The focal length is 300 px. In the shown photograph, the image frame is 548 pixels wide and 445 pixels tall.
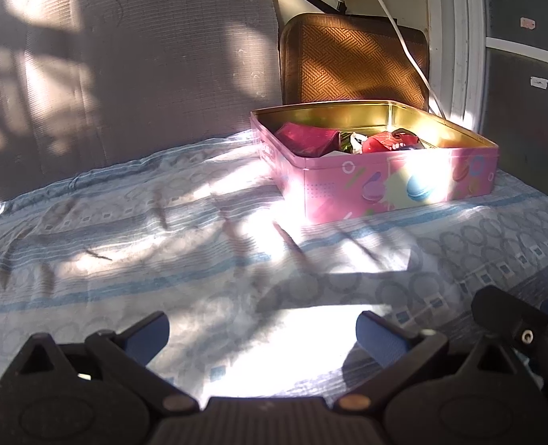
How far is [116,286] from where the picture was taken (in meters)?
0.238

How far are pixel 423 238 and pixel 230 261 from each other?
0.610 ft

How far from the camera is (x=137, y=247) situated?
0.289 metres

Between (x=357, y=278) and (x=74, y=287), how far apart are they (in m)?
0.264

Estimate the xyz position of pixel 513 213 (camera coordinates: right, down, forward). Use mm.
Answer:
(317, -18, 298)

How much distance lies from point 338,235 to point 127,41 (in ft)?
1.518

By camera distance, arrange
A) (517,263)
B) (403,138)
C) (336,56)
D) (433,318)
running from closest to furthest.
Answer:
(433,318) → (517,263) → (403,138) → (336,56)

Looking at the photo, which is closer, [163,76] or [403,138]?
[403,138]

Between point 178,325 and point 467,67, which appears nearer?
point 178,325

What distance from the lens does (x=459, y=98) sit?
0.566 meters

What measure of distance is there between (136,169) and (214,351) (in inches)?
16.30

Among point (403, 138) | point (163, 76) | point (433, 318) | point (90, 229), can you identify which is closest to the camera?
point (433, 318)

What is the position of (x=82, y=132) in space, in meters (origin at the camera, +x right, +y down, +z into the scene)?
(-0.348, -0.172, 0.446)

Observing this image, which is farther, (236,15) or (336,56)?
(336,56)

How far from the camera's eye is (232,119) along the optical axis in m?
0.532

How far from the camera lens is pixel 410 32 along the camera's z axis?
51.2 cm

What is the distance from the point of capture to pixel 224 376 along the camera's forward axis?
165mm

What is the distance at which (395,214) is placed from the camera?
0.307 meters

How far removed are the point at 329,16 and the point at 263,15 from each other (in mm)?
127

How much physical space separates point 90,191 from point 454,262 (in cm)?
53.3

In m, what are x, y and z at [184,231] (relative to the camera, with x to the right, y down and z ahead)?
(-0.095, 0.009, 0.307)

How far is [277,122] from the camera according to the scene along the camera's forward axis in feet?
1.773

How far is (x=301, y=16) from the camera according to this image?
451 mm
